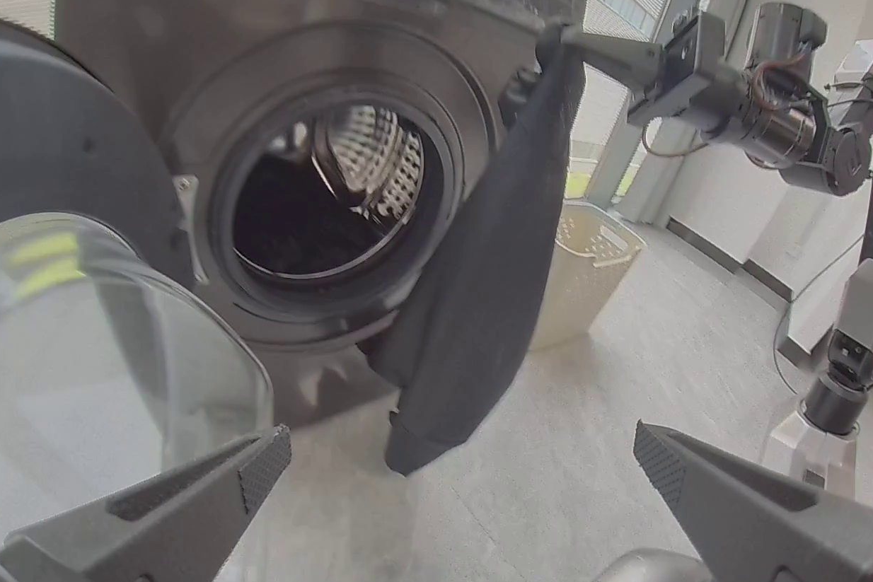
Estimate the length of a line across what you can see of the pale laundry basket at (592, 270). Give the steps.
Physical size ≈ 40.0 cm
Edge pixels: (578, 335), (606, 212)
Size in the image = √((606 - 578)² + (335 - 212)²) = 126 px
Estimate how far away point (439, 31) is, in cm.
36.1
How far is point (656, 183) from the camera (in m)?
2.04
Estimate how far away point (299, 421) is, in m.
0.61
